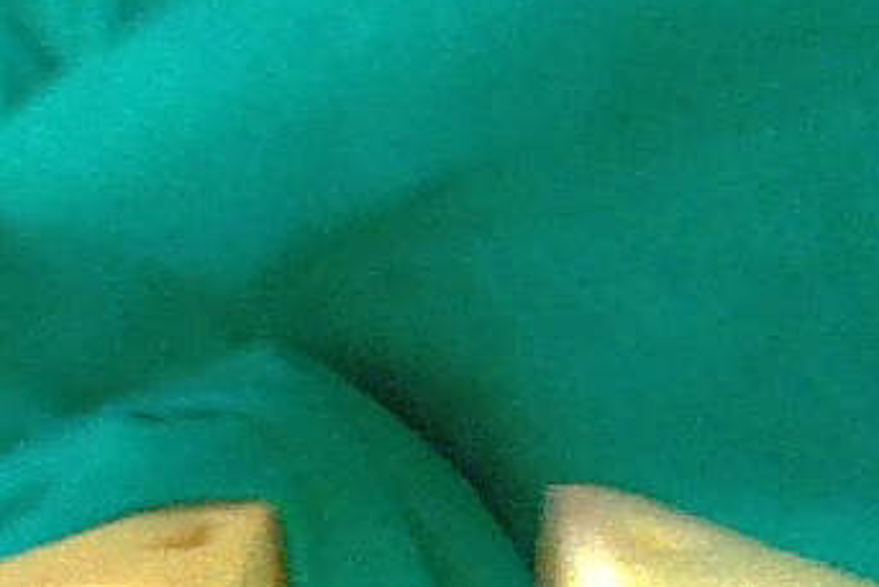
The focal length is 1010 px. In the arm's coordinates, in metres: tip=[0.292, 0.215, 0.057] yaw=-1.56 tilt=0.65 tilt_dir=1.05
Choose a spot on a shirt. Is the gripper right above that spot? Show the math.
Shirt: at (744, 19)
Going straight down, the gripper lands at: (573, 414)
Gap right in the image ~ 0.018 m
Gap up in the image ~ 0.047 m
Image right, in the arm's axes = (cos(yaw), sin(yaw)) = (cos(-1.56), sin(-1.56)) = (0.011, -1.000)
Image up, in the arm's axes = (-sin(yaw), cos(yaw)) = (1.000, 0.011)
Move = gap right * image right + gap up * image up = 0.018 * (0.011, -1.000) + 0.047 * (1.000, 0.011) = (0.047, -0.017) m
Goal = tip + move = (0.292, 0.215) + (0.047, -0.017) = (0.339, 0.198) m
Length of the move = sqrt(0.047**2 + (-0.017)**2) = 0.050 m
Lined up (within 0.02 m)? 0.050 >= 0.02, so no
